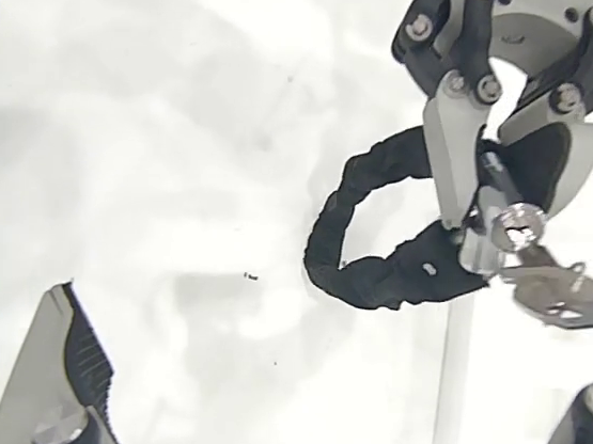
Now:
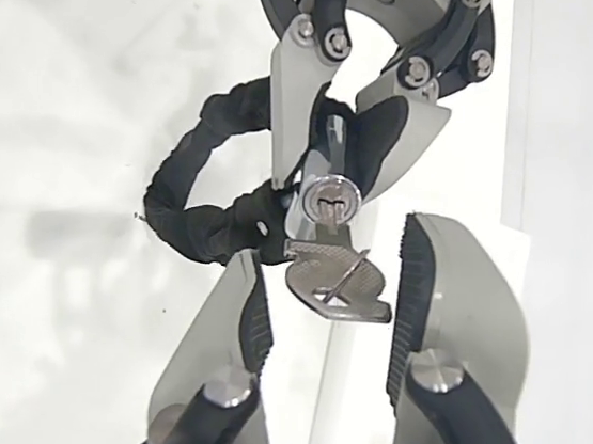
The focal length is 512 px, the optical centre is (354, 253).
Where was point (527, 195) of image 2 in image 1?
out of view
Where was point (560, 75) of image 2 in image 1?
out of view
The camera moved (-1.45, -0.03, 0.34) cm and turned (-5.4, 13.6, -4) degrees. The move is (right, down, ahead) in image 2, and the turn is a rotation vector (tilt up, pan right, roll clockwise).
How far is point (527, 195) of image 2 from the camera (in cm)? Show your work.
Match in image 1: out of view, so can't triangulate
Depth by eye ≈ 145.6 cm
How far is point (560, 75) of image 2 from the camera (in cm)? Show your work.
Match in image 1: out of view, so can't triangulate
Depth by eye ≈ 150.5 cm
